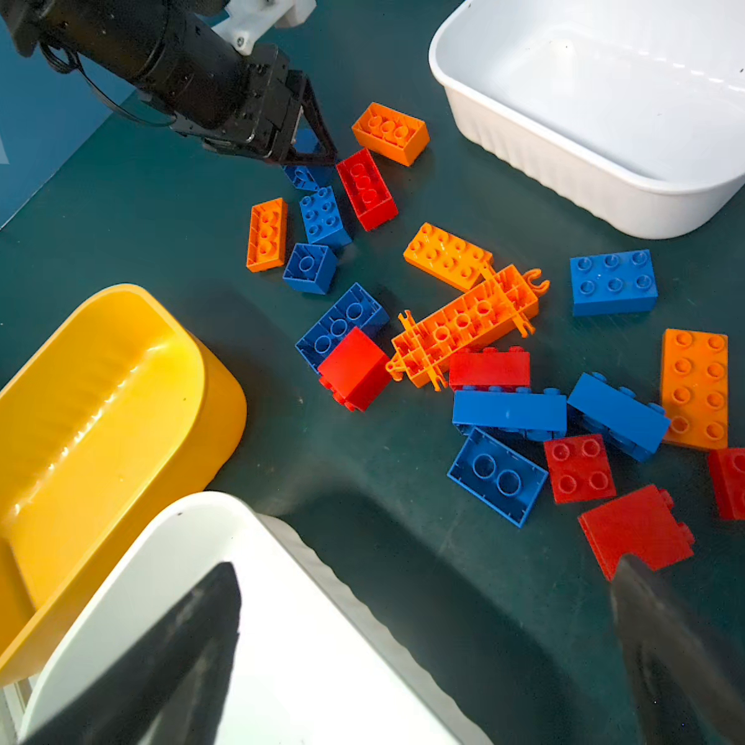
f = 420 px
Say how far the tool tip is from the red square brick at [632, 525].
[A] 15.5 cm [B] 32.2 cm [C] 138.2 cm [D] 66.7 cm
[A] 15.5 cm

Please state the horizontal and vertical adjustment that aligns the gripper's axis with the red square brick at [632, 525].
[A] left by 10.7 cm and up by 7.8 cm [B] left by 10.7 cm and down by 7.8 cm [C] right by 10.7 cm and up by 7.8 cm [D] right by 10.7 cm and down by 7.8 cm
[D] right by 10.7 cm and down by 7.8 cm

